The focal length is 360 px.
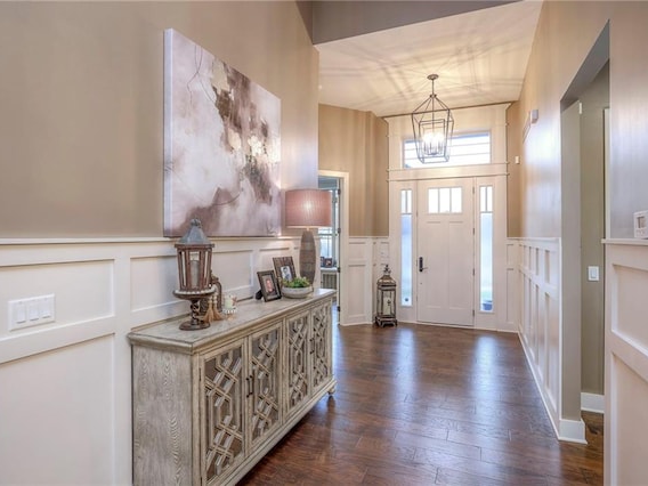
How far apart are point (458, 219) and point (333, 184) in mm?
3151

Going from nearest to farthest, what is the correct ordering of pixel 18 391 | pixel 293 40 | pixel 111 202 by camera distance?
1. pixel 18 391
2. pixel 111 202
3. pixel 293 40

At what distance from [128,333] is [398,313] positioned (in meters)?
4.44

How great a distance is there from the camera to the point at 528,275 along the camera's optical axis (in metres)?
3.80

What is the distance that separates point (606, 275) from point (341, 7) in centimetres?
329

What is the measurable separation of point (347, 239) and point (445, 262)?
154 centimetres

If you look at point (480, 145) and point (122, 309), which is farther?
point (480, 145)

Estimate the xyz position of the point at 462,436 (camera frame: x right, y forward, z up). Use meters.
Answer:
(0.93, 2.36, -1.30)

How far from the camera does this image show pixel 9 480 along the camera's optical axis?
133 cm

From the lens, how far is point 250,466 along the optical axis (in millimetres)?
1948

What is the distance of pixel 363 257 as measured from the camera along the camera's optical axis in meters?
5.53

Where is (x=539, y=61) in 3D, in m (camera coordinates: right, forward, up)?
(1.94, 3.12, 1.64)

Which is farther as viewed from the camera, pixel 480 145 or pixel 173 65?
pixel 480 145

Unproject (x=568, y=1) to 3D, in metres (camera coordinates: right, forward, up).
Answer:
(1.53, 2.16, 1.51)

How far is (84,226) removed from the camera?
61.4 inches

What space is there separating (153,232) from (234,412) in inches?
40.0

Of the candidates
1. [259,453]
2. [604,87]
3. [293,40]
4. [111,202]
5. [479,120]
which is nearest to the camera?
[111,202]

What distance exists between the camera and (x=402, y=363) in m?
3.75

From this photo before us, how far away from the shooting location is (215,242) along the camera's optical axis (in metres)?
2.31

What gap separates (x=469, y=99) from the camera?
4.93m

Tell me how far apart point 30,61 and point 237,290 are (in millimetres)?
1604

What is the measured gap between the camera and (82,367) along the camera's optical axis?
157cm

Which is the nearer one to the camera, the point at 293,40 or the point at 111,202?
the point at 111,202
